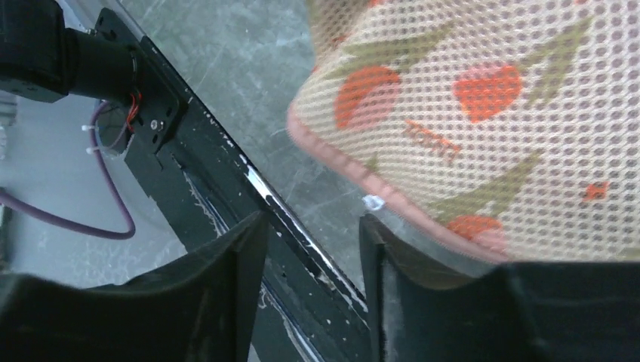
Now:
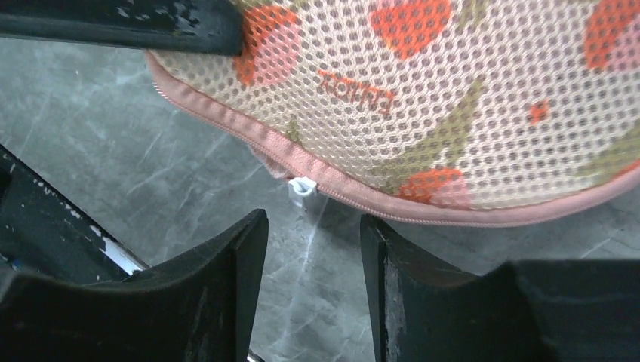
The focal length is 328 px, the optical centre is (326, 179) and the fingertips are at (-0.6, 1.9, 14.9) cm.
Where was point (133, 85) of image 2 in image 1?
[288, 48]
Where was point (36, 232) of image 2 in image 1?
[201, 151]
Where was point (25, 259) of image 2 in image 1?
[192, 169]
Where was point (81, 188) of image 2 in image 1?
[237, 124]
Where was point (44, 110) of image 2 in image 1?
[217, 58]
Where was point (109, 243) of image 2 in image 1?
[252, 171]
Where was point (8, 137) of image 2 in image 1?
[190, 75]
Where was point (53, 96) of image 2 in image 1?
[226, 47]
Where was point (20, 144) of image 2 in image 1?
[197, 82]
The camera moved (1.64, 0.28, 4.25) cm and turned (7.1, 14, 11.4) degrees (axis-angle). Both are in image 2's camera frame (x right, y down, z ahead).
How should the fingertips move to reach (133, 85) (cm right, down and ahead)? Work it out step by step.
In image 1: (288, 48)
Lens distortion: small
With the camera's turn undone = (288, 48) rotated by (-7.1, -14, -11.4) degrees = (184, 104)
Parallax in x = 184 - 133 = 51 px
Pixels from centre = 184 - 326 = -142 px
Depth = (focal length × move right - pixels from centre × move ahead) / parallax = (328 × 1.64 - (-142) × 4.25) / 51 = (537.92 - (-603.5)) / 51 = 1141.42 / 51 = 22.4 cm
Right of the camera = (x - centre x) × depth / focal length = (133 - 326) × 22.4 / 328 = -13.2 cm
Down from the camera = (y - centre y) × depth / focal length = (85 - 179) × 22.4 / 328 = -6.4 cm
From the fingertips = (right, down, depth) - fingertips = (-13.2, -6.4, 22.4) - (-0.6, 1.9, 14.9) = (-12.6, -8.3, 7.5) cm
Would the fingertips close on that exact spot? no
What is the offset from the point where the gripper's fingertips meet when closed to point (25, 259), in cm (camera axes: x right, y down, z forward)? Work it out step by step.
In image 1: (192, 169)
Lens distortion: small
With the camera's turn undone = (192, 169) rotated by (-7.1, -14, -11.4) degrees = (89, 251)
Parallax in x = 89 - 25 = 64 px
Pixels from centre = 89 - 326 = -237 px
Depth = (focal length × move right - pixels from centre × move ahead) / parallax = (328 × 1.64 - (-237) × 4.25) / 64 = (537.92 - (-1007.25)) / 64 = 1545.17 / 64 = 24.1 cm
Right of the camera ≈ -22.4 cm
Down from the camera ≈ 6.0 cm
From the fingertips = (right, down, depth) - fingertips = (-22.4, 6.0, 24.1) - (-0.6, 1.9, 14.9) = (-21.8, 4.1, 9.2) cm
Would the fingertips close on that exact spot? no
